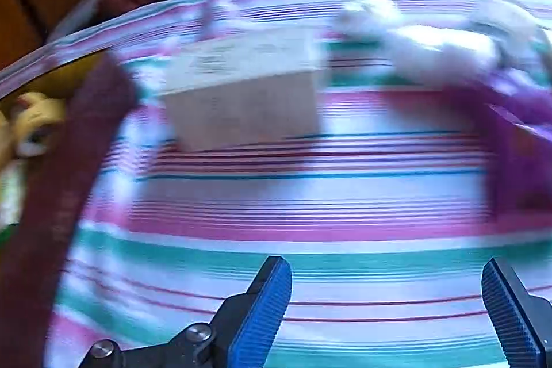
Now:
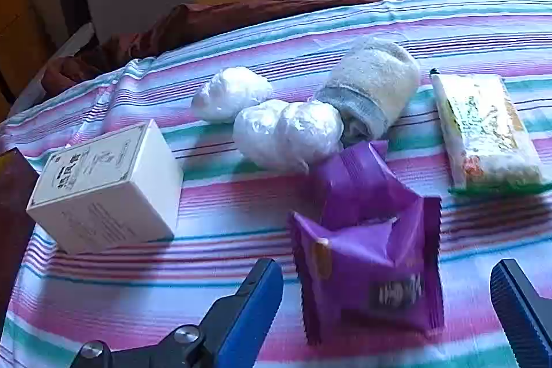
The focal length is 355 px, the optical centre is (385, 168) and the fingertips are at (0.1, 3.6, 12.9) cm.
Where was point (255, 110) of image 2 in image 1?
[407, 30]
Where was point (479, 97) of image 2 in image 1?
out of view
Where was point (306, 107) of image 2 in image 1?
[466, 34]
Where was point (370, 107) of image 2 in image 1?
[512, 44]
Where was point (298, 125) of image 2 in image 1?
[463, 47]
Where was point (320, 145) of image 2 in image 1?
[483, 66]
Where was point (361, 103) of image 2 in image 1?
[506, 40]
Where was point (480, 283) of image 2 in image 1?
out of view
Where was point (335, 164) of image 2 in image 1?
[498, 81]
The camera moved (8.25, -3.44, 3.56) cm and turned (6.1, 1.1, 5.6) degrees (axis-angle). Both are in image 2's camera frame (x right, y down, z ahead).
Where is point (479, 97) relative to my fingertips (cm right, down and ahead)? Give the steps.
Match in image 1: out of view, so can't triangulate
Depth by eye ~ 21.3 cm
Right of the camera ~ 5.9 cm
Down from the camera ~ -4.5 cm
From the fingertips = (right, down, depth) - fingertips = (5.9, -4.5, 21.3) - (0.1, 3.6, 12.9) = (5.8, -8.1, 8.4) cm
Would the fingertips close on that exact spot? no
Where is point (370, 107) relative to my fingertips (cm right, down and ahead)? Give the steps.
Match in image 1: (512, 44)
Lens distortion: too large to triangulate
Depth by eye ~ 19.4 cm
Right of the camera = (x - centre x) * depth / focal length = (370 - 385) * 19.4 / 355 = -0.8 cm
Down from the camera = (y - centre y) * depth / focal length = (107 - 168) * 19.4 / 355 = -3.3 cm
From the fingertips = (right, down, depth) - fingertips = (-0.8, -3.3, 19.4) - (0.1, 3.6, 12.9) = (-0.9, -6.9, 6.5) cm
Would the fingertips close on that exact spot? no
